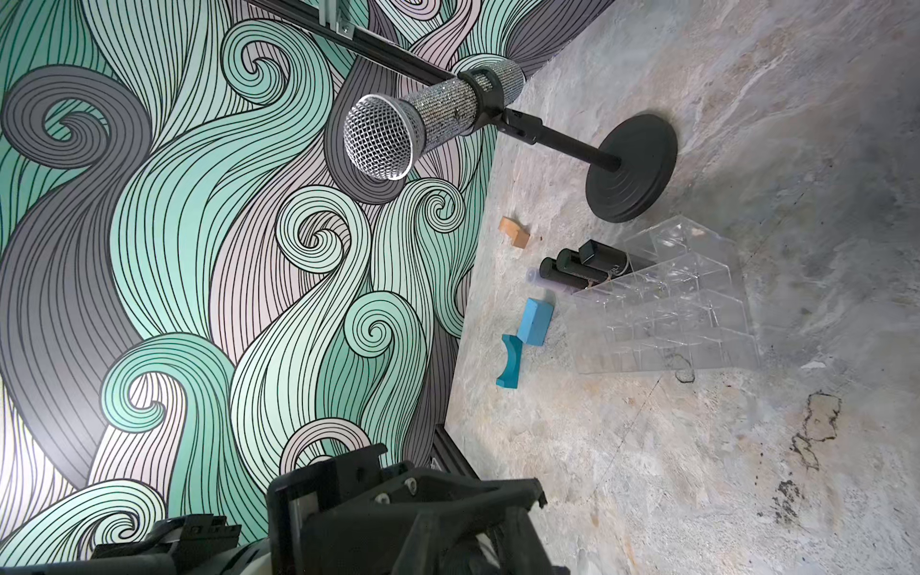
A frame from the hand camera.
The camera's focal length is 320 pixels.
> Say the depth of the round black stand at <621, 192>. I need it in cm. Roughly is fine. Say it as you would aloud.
thirty-five centimetres
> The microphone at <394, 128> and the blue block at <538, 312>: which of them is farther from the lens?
the blue block
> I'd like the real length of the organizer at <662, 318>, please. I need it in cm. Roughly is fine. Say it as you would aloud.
eighteen centimetres
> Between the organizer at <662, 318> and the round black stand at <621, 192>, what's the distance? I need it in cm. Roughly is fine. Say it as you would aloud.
thirteen centimetres
